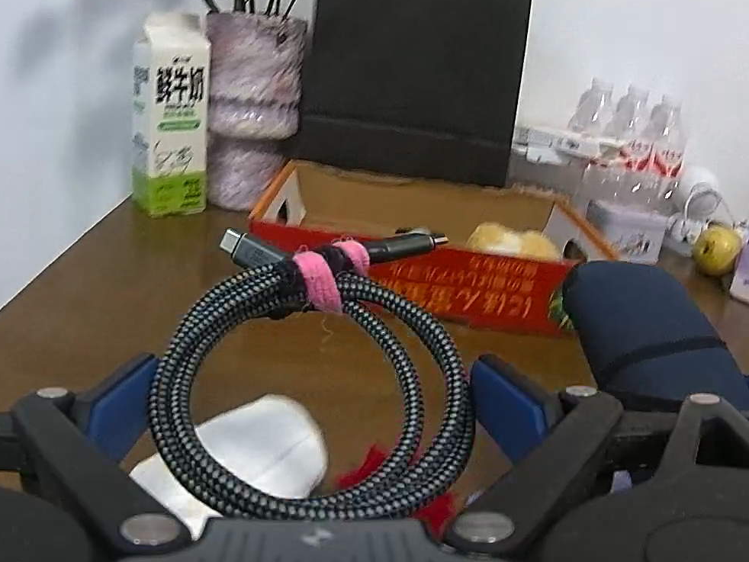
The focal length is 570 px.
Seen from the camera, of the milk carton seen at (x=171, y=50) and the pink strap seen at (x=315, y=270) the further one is the milk carton.
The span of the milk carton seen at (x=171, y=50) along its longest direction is 23.7 cm.
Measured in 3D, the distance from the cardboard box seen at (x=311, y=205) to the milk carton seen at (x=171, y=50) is 24.5 cm.
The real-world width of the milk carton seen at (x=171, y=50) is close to 8.6 cm.
